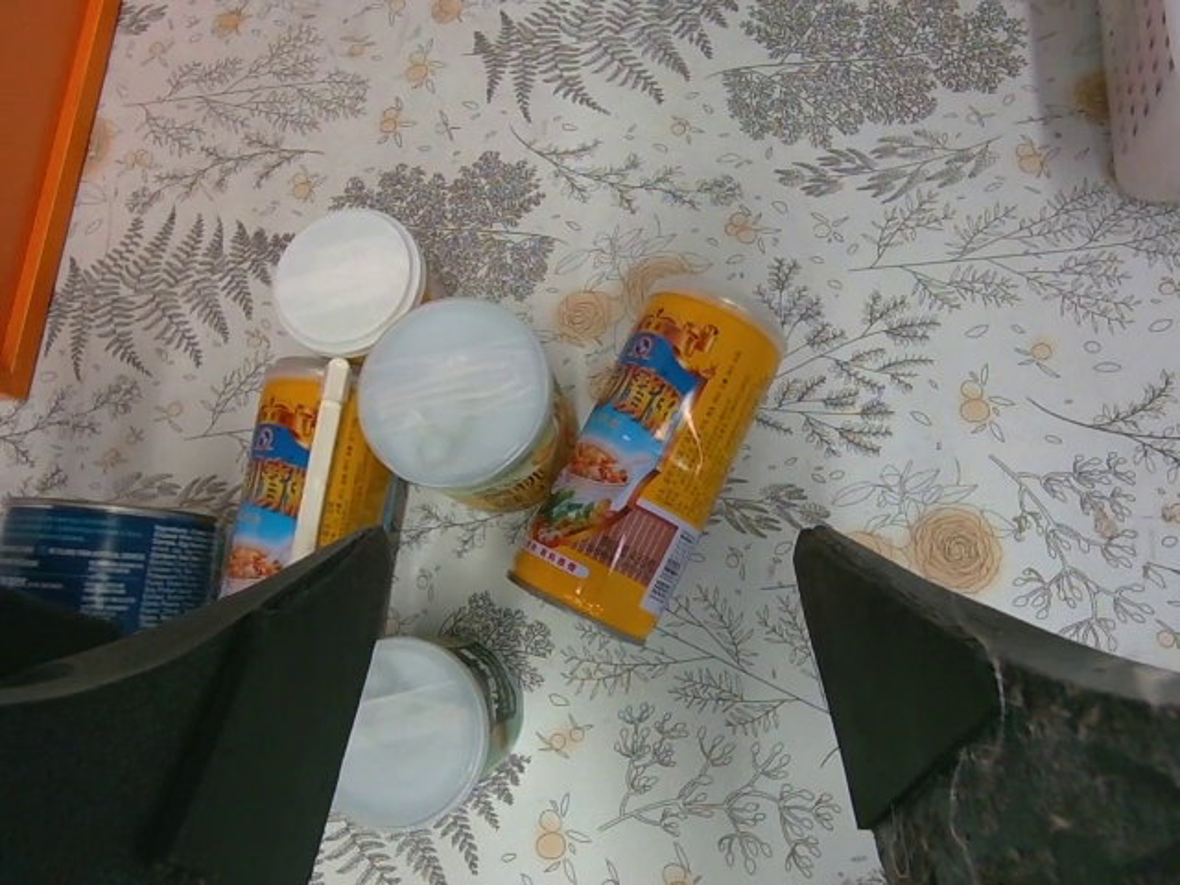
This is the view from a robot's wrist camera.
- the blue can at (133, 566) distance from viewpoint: 28.9 centimetres
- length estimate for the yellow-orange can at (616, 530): 14.0 centimetres
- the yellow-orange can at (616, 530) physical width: 6.0 centimetres
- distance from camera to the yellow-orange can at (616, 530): 27.5 centimetres
